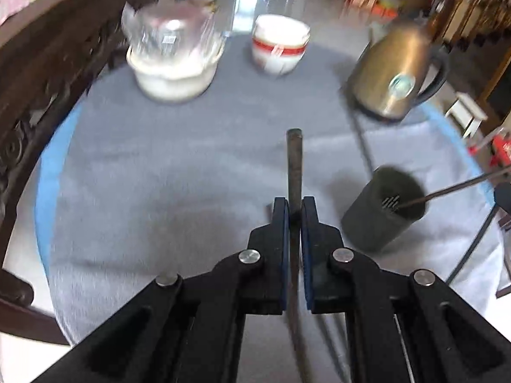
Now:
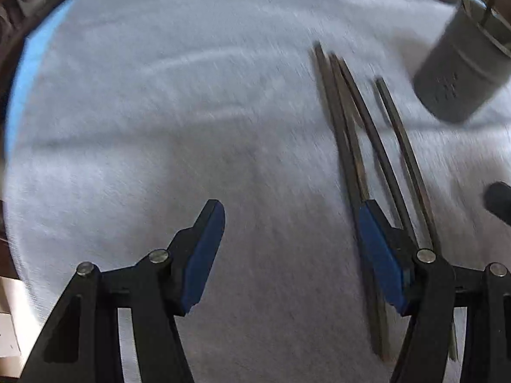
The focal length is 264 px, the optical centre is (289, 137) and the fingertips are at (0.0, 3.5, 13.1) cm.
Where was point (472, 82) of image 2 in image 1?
[385, 227]
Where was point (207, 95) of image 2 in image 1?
[196, 242]
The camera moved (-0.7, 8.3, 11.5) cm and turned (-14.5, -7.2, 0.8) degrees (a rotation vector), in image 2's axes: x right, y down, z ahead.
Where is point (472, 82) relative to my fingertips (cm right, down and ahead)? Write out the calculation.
Same point in image 1: (385, 227)
Lens distortion: too large to triangulate
Estimated depth ≈ 18.5 cm
Right of the camera ≈ 16.0 cm
Down from the camera ≈ -4.8 cm
From the fingertips = (right, down, depth) - fingertips = (16.0, -4.8, 18.5) - (0.0, 3.5, 13.1) = (16.0, -8.3, 5.4) cm
Would the fingertips close on that exact spot? no
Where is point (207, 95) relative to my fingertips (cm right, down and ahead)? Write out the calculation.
Same point in image 1: (196, 242)
Lens distortion: too large to triangulate
Estimated depth ≈ 19.8 cm
Right of the camera ≈ -6.4 cm
Down from the camera ≈ -3.3 cm
From the fingertips = (right, down, depth) - fingertips = (-6.4, -3.3, 19.8) - (0.0, 3.5, 13.1) = (-6.4, -6.8, 6.7) cm
Would the fingertips close on that exact spot? no
